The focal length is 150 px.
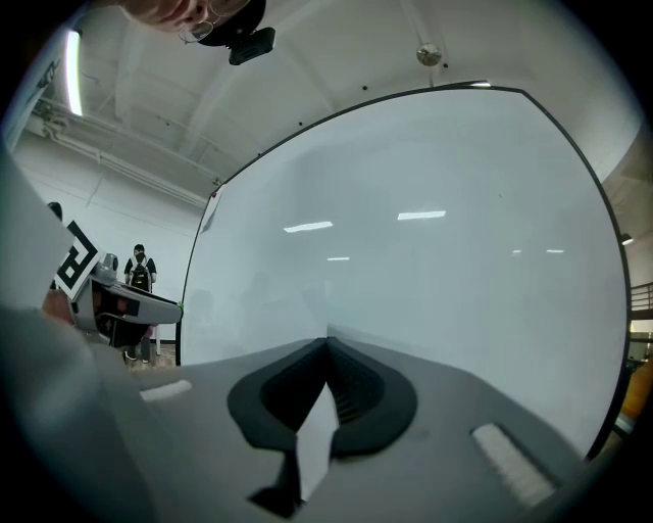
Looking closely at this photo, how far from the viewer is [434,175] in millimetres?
161

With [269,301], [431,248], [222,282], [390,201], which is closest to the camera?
[431,248]

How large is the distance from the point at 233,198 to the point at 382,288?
0.521 meters

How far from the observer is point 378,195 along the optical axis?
19.7cm

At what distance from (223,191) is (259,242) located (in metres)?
0.430

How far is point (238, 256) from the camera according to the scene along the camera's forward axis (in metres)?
0.330

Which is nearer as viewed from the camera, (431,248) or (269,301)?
(431,248)

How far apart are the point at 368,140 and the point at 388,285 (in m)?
0.253

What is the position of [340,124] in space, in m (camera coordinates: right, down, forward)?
(0.030, -0.308, 0.283)

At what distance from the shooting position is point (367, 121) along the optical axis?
247 millimetres

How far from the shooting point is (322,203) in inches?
9.56

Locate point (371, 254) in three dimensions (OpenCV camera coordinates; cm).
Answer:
(5.3, -0.6, 17.8)

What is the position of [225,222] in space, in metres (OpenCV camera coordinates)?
(-0.314, -0.116, 0.423)

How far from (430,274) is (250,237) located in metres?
0.340

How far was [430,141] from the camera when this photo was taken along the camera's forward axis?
17.3 cm

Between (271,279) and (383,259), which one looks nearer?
(383,259)

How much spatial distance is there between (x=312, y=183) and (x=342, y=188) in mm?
69

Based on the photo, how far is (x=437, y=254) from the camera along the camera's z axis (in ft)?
0.472

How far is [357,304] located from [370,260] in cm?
5.3

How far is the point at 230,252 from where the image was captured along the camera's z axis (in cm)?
35.8

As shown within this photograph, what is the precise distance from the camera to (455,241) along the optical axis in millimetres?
134

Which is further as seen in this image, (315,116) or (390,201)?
(315,116)

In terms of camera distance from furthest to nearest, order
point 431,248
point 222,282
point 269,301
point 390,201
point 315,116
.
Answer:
point 315,116
point 222,282
point 269,301
point 390,201
point 431,248
